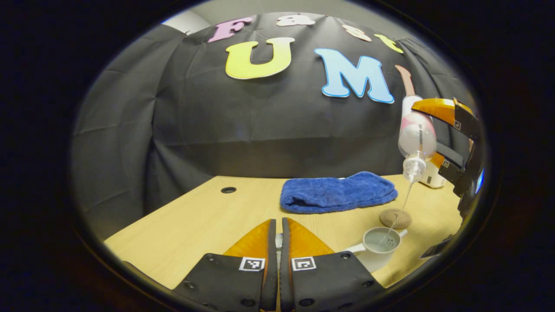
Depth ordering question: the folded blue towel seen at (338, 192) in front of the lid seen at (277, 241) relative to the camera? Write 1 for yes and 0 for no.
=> 0
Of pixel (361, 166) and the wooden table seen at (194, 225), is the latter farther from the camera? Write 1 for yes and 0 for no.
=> 0
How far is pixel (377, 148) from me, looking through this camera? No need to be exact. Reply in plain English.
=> From where the picture was taken, pixel (377, 148) is about 52 cm away.
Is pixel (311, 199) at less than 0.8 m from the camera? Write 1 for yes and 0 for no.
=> 1
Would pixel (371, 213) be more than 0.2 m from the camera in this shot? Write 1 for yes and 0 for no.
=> 1
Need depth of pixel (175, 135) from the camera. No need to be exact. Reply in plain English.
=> From the viewpoint of this photo, pixel (175, 135) is 54 cm away.
